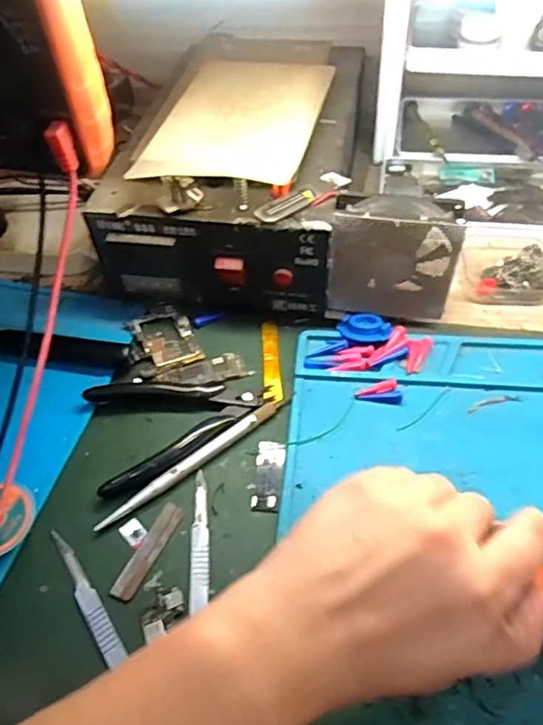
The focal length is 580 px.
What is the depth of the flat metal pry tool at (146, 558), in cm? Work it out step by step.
Opposite edges: (176, 505), (117, 600)
Physical size parallel to the image plane ~ 6.1 cm
Size in pixels = sqrt((176 - 117)**2 + (600 - 505)**2) = 112 px
Depth = focal length * physical size / size in pixels = 580 * 6.1 / 112 = 31.6 cm
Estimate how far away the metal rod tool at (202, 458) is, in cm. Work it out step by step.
Opposite edges: (94, 531), (283, 399)
Physical size parallel to the image plane ~ 13.9 cm
Size in pixels = sqrt((283 - 94)**2 + (531 - 399)**2) = 231 px
Depth = focal length * physical size / size in pixels = 580 * 13.9 / 231 = 34.9 cm
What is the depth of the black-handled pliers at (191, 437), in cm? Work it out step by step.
Opposite edges: (97, 495), (273, 397)
Physical size parallel to the image plane ~ 12.8 cm
Size in pixels = sqrt((273 - 97)**2 + (495 - 397)**2) = 201 px
Depth = focal length * physical size / size in pixels = 580 * 12.8 / 201 = 36.9 cm
